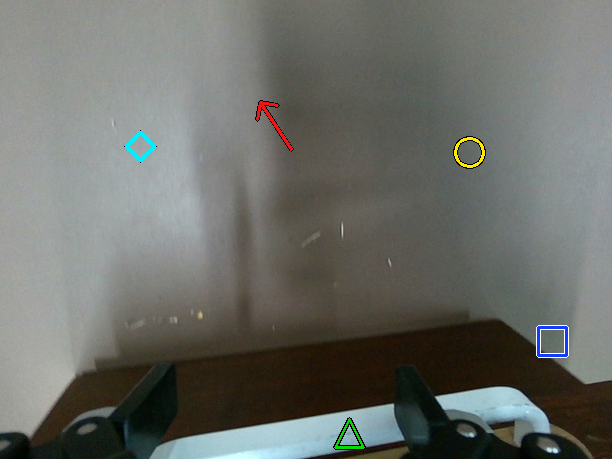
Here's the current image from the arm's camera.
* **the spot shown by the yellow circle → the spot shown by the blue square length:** 198 millimeters
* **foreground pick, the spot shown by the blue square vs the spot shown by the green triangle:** the spot shown by the green triangle
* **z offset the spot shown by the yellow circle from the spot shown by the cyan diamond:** 37 millimeters
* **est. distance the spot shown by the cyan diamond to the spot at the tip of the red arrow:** 83 millimeters
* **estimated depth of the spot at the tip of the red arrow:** 242 millimeters
